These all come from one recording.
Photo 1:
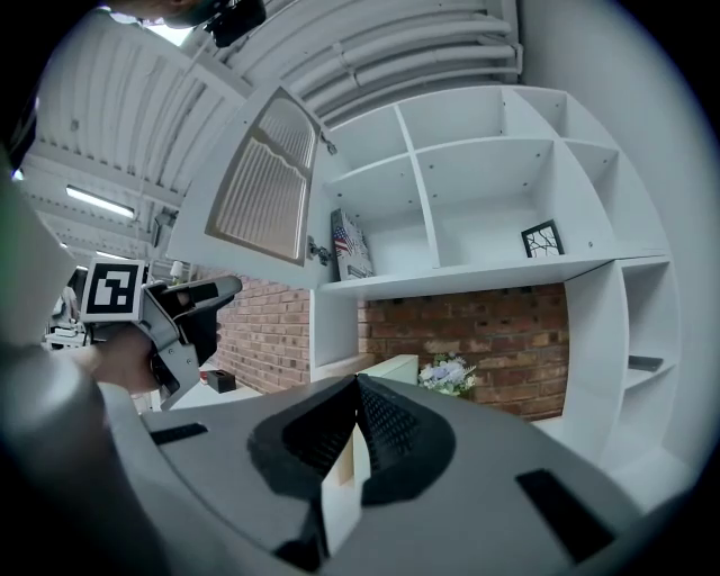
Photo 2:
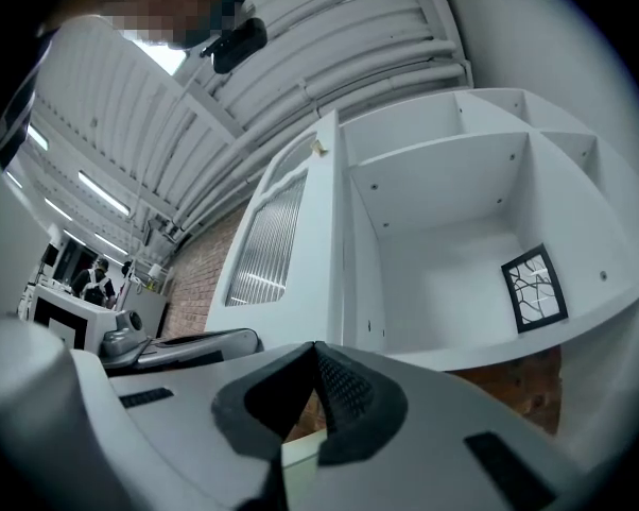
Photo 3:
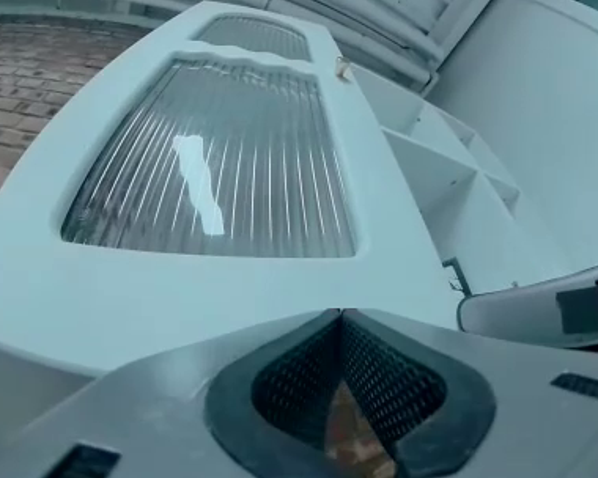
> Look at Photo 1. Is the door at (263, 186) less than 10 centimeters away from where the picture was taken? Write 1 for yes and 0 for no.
0
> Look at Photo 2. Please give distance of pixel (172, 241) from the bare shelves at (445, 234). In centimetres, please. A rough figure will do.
324 centimeters.
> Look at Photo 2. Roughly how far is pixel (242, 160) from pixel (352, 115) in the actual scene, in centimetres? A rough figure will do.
100 centimeters.
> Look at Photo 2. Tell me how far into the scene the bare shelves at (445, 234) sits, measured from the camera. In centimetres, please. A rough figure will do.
36 centimeters.
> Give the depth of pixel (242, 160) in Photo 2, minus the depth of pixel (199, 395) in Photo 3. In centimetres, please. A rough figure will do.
121 centimeters.
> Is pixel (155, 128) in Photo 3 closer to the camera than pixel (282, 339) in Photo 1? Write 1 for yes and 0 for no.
1
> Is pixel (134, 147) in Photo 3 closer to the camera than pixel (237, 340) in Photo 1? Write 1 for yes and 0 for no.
1
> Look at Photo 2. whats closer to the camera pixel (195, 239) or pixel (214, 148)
Pixel (214, 148).
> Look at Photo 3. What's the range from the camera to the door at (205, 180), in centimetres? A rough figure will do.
16 centimeters.
